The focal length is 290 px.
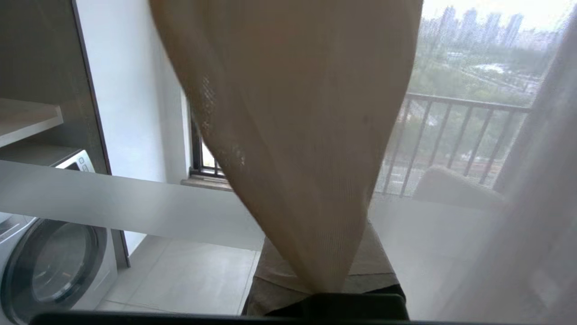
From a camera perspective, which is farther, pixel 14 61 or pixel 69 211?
pixel 14 61

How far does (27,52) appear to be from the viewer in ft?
3.768

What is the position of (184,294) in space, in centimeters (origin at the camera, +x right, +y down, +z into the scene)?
(-60.2, 70.2, 158.9)

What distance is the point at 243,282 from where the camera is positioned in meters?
1.697

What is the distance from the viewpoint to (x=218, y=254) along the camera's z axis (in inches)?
72.92

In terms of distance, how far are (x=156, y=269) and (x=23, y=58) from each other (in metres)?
1.213

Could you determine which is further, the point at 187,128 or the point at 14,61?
the point at 187,128

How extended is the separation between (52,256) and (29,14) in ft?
3.045

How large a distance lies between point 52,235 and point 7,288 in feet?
0.636

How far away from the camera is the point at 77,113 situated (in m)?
1.254

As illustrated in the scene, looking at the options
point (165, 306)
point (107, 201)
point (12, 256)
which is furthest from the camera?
point (165, 306)

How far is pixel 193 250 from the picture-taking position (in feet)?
6.084

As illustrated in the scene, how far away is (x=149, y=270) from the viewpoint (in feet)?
5.563

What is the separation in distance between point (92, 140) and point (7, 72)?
1.293 ft

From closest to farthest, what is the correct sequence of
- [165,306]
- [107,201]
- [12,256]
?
1. [107,201]
2. [12,256]
3. [165,306]

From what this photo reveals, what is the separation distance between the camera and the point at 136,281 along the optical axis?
163.0 cm

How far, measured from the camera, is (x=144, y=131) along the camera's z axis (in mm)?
1683

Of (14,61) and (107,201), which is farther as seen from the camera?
(14,61)

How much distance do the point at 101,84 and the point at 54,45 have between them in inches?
8.21

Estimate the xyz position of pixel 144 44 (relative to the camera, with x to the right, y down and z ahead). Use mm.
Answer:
(-814, -665, 1565)

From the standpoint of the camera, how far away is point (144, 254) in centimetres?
178.5

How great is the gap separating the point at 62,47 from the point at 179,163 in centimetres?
94.3

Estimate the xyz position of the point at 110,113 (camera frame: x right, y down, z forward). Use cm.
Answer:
(-88.2, -25.8, 138.4)
